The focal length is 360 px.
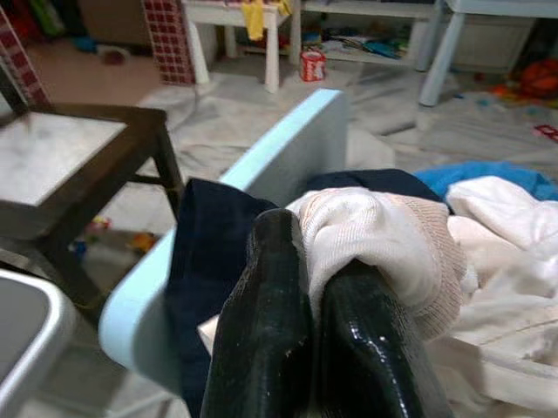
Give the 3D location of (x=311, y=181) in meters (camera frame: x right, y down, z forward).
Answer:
(0.030, -0.027, 0.371)

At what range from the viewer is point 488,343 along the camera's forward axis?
0.146 m

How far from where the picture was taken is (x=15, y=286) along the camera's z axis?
0.469 metres

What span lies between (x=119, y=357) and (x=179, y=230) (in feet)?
0.256

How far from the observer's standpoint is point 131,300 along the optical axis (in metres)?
0.210

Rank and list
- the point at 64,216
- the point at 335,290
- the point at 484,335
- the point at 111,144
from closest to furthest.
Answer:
the point at 335,290 < the point at 484,335 < the point at 64,216 < the point at 111,144

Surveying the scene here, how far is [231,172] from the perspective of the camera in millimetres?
293

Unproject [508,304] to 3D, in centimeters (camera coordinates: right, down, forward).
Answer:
(10.4, 4.4, 16.3)

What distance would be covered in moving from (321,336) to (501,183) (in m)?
0.288

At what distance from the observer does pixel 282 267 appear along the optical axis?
6.4 centimetres

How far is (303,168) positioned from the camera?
0.356 m

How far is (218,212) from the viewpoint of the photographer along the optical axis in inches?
8.39

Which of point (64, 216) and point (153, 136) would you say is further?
point (153, 136)

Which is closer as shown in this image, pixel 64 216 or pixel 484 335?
pixel 484 335

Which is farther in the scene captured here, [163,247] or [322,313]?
[163,247]

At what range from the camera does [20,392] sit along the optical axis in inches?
15.91

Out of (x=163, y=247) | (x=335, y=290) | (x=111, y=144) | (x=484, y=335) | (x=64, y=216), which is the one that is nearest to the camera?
(x=335, y=290)

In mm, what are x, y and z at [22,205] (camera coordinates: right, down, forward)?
(-434, -5, 592)

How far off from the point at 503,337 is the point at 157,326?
175 mm

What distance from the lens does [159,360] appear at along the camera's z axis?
0.211m

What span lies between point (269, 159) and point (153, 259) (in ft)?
0.427

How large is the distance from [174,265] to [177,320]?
31 millimetres

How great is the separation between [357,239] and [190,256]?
0.153 metres
